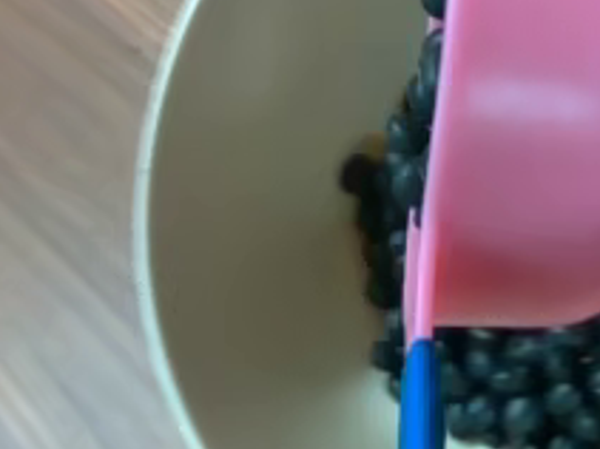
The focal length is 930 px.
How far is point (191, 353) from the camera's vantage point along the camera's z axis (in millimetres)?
198

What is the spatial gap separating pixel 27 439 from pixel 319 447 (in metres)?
0.195

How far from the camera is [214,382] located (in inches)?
7.78

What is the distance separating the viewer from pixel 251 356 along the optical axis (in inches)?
8.21

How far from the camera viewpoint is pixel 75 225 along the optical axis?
36.3 centimetres

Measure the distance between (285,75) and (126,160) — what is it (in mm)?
145

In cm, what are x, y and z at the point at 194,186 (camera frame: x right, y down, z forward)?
(-2.2, -0.8, 21.0)

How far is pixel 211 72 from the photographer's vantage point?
20.8 cm

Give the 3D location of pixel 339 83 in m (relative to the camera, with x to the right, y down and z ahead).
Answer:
(0.011, -0.034, 0.229)

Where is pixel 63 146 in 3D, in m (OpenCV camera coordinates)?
(-0.088, -0.029, 0.372)

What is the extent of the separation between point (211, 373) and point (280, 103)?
6.6 cm

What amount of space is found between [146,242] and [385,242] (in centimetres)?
6.1

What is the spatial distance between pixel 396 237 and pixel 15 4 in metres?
0.237

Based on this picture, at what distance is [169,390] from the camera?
191 mm

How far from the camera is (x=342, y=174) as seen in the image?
23.7 cm

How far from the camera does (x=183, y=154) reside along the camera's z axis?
8.18 inches

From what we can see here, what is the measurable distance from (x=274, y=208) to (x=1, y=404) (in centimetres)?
19.7

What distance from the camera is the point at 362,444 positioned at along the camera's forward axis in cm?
21.0
